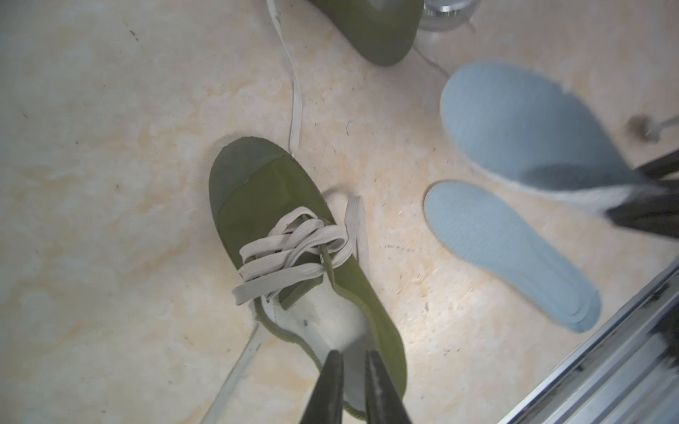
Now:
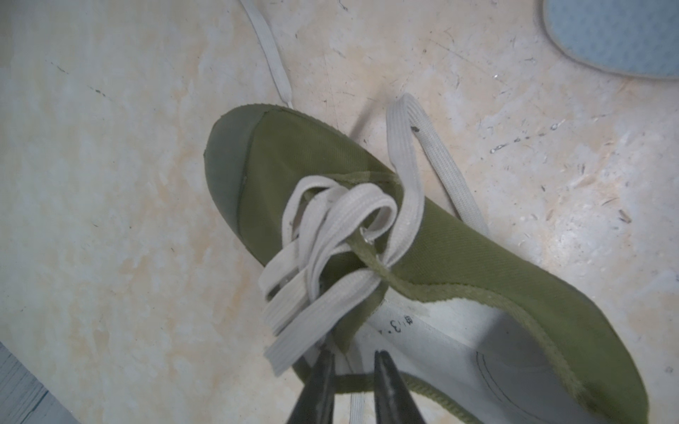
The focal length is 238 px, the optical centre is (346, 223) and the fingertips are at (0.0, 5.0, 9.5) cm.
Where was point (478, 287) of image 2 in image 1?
[361, 299]
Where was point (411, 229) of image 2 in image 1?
[346, 256]
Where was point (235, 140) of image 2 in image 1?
[253, 155]
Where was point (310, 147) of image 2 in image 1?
[303, 191]
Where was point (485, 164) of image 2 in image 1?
[380, 251]
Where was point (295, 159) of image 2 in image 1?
[293, 191]
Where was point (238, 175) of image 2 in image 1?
[244, 176]
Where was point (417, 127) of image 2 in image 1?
[357, 213]
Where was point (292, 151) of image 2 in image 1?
[293, 186]
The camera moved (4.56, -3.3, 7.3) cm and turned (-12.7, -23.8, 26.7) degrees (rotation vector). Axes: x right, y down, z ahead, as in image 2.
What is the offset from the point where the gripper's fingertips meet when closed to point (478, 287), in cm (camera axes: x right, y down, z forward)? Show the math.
In image 1: (361, 299)
Lens distortion: small
Without the rotation = (361, 299) rotated by (12.7, 23.8, -26.7) degrees = (488, 211)
Disparity in y = 211 - 287 = -76 px
Pixels from centre = 211 - 223 = -12 px
Depth = (focal length * move down - pixels from centre * move ahead) / disparity = (238 * (-3.3) - (-12) * 7.3) / (-76) = (-785.4 - (-87.6)) / (-76) = -697.8 / (-76) = 9.2 cm
Right of the camera ≈ 5.1 cm
Down from the camera ≈ 2.3 cm
Offset = (right, down, depth) - fingertips = (5.1, 2.3, 9.2) - (0.0, 5.0, 9.5) = (5.1, -2.7, -0.3) cm
If I closed now, would that point be between the fingertips? no
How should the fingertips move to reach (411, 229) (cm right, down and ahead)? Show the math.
In image 1: (346, 256)
Lens distortion: small
Without the rotation = (346, 256) rotated by (12.7, 23.8, -26.7) degrees = (451, 176)
Disparity in y = 176 - 229 = -53 px
Pixels from centre = 176 - 223 = -47 px
Depth = (focal length * move down - pixels from centre * move ahead) / disparity = (238 * (-3.3) - (-47) * 7.3) / (-53) = (-785.4 - (-343.1)) / (-53) = -442.3 / (-53) = 8.3 cm
Right of the camera = (x - centre x) * depth / focal length = (411 - 346) * 8.3 / 238 = 2.3 cm
Down from the camera = (y - centre y) * depth / focal length = (229 - 223) * 8.3 / 238 = 0.2 cm
Offset = (right, down, depth) - fingertips = (2.3, 0.2, 8.3) - (0.0, 5.0, 9.5) = (2.3, -4.8, -1.2) cm
If I closed now, would that point be between the fingertips? no
